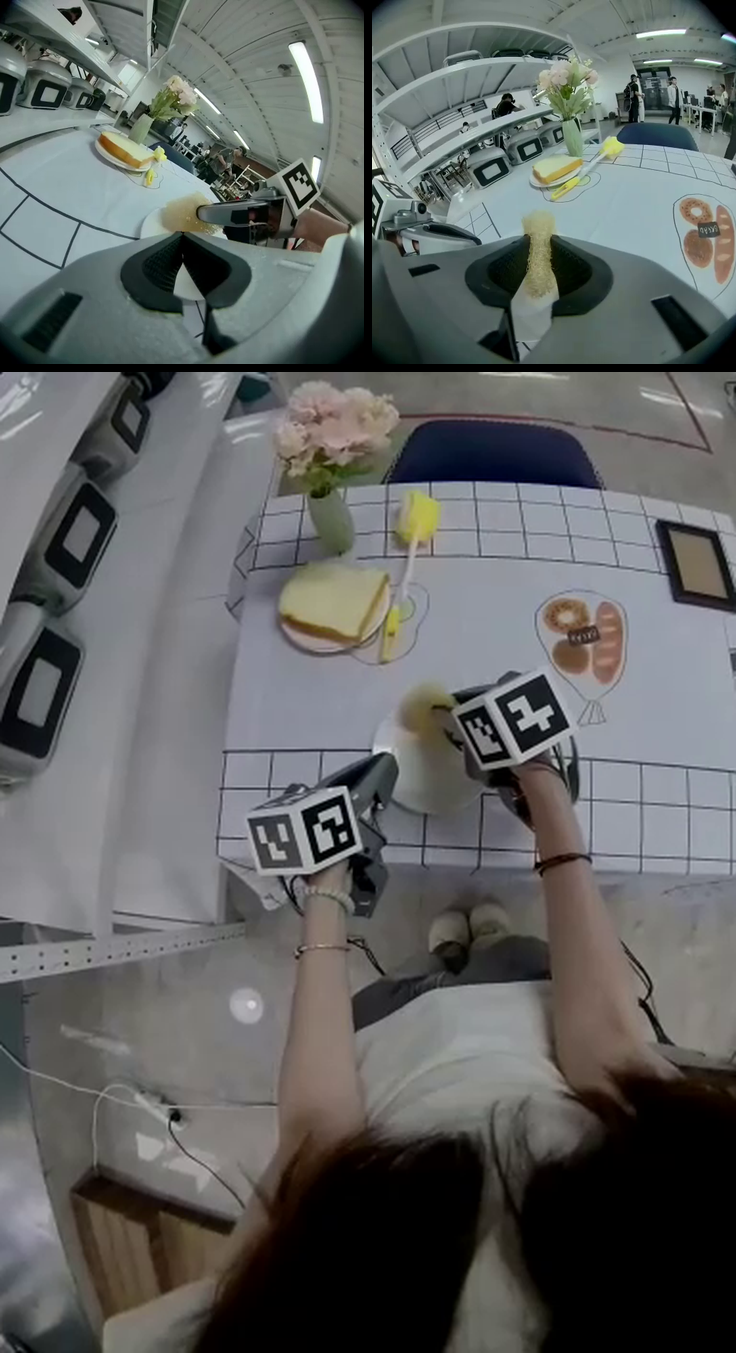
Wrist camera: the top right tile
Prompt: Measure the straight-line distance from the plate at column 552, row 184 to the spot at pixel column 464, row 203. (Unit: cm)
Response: Approximately 68.8 centimeters

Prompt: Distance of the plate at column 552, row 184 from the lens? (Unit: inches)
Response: Approximately 9.6 inches

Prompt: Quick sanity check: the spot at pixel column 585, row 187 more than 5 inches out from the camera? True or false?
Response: True

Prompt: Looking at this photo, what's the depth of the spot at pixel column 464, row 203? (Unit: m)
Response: Approximately 0.568 meters

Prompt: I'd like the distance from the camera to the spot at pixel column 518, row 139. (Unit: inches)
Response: Approximately 32.7 inches

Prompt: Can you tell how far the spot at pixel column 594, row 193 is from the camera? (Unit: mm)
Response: Approximately 203 millimeters

